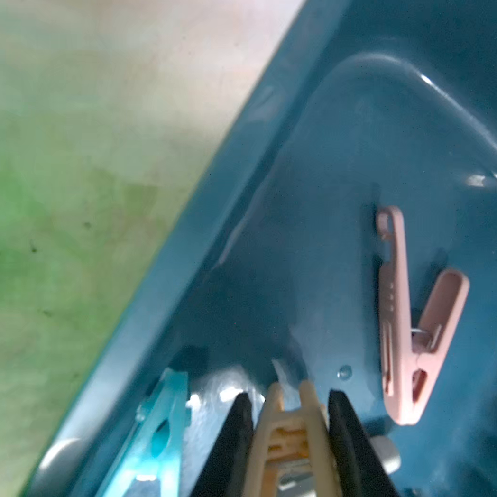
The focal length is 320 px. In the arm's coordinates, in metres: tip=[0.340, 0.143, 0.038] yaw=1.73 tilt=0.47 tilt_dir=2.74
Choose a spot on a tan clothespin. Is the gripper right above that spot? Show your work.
Tan clothespin: at (289, 440)
Where the gripper would land: (285, 405)
Gap right in the picture ≈ -0.003 m
Gap up in the picture ≈ 0.000 m
Picture right, in the arm's axes = (cos(yaw), sin(yaw)) = (cos(1.73), sin(1.73)) = (-0.159, 0.987)
Picture up, in the arm's axes = (-sin(yaw), cos(yaw)) = (-0.987, -0.159)
Move = gap right × picture right + gap up × picture up = -0.003 × (-0.159, 0.987) + 0.000 × (-0.987, -0.159) = (0.000, -0.003) m
Goal = tip + move = (0.340, 0.143) + (0.000, -0.003) = (0.340, 0.140) m
Length of the move = √(0.000² + (-0.003)²) = 0.003 m
Lined up (within 0.02 m)? 0.003 < 0.02, so yes
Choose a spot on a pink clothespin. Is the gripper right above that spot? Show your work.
Pink clothespin: at (397, 336)
Where the gripper would land: (285, 405)
Gap right in the picture ≈ 0.047 m
Gap up in the picture ≈ 0.010 m
Picture right, in the arm's axes = (cos(yaw), sin(yaw)) = (cos(1.73), sin(1.73)) = (-0.159, 0.987)
Picture up, in the arm's axes = (-sin(yaw), cos(yaw)) = (-0.987, -0.159)
Move = gap right × picture right + gap up × picture up = 0.047 × (-0.159, 0.987) + 0.010 × (-0.987, -0.159) = (-0.017, 0.045) m
Goal = tip + move = (0.340, 0.143) + (-0.017, 0.045) = (0.323, 0.188) m
Length of the move = √((-0.017)² + 0.045²) = 0.048 m
Lined up (within 0.02 m)? 0.048 ≥ 0.02, so no
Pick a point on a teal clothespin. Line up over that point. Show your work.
Teal clothespin: at (158, 429)
Where the gripper would land: (285, 405)
Gap right in the picture ≈ -0.038 m
Gap up in the picture ≈ -0.009 m
Picture right, in the arm's axes = (cos(yaw), sin(yaw)) = (cos(1.73), sin(1.73)) = (-0.159, 0.987)
Picture up, in the arm's axes = (-sin(yaw), cos(yaw)) = (-0.987, -0.159)
Move = gap right × picture right + gap up × picture up = -0.038 × (-0.159, 0.987) + (-0.009) × (-0.987, -0.159) = (0.015, -0.036) m
Goal = tip + move = (0.340, 0.143) + (0.015, -0.036) = (0.355, 0.107) m
Length of the move = √(0.015² + (-0.036)²) = 0.039 m
Lined up before moving (within 0.02 m)? 0.039 ≥ 0.02, so no
